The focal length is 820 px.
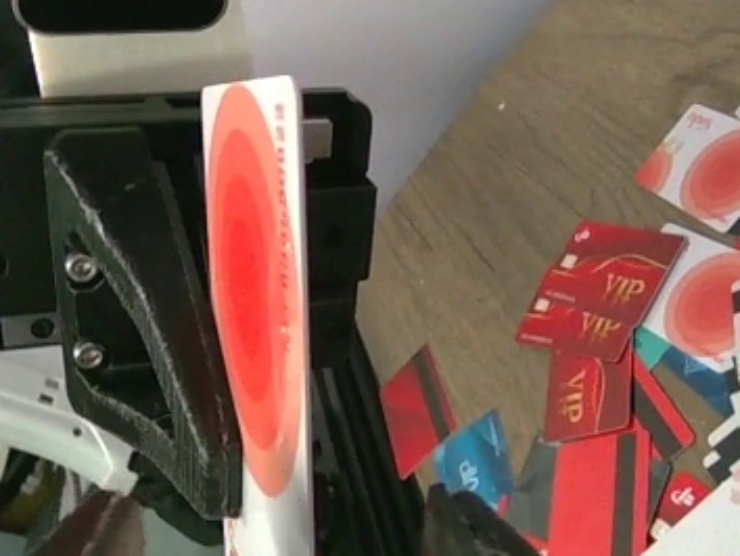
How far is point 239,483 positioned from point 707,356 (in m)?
0.32

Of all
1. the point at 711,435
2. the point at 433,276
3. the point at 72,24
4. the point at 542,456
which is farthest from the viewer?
the point at 433,276

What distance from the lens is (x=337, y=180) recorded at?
0.20 metres

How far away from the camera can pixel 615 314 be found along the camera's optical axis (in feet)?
1.48

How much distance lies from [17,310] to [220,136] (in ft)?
0.32

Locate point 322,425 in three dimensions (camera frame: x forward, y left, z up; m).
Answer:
(0.627, 0.037, -0.112)

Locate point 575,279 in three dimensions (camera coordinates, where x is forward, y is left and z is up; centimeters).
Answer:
(49.1, -11.8, 0.0)

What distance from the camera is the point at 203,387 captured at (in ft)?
0.41

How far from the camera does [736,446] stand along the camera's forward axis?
36.0cm

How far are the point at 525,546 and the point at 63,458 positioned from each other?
452mm

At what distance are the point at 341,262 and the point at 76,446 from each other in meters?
0.33

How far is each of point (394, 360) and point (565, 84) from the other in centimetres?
23.4

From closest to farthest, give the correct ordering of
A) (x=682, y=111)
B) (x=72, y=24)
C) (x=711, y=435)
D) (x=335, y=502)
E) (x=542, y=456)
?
(x=72, y=24) < (x=711, y=435) < (x=542, y=456) < (x=682, y=111) < (x=335, y=502)

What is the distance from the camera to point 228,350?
0.12 meters

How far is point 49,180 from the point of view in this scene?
0.16 metres

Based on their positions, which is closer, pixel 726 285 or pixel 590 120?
pixel 726 285

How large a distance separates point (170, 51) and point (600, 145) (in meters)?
0.41

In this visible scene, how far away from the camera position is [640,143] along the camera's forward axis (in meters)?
0.51

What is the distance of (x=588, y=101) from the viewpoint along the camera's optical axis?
1.865ft

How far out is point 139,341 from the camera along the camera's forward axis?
172 mm

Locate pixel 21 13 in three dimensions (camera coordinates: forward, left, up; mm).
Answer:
(147, 66, 50)

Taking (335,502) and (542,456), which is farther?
(335,502)

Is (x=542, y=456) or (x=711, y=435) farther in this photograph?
(x=542, y=456)
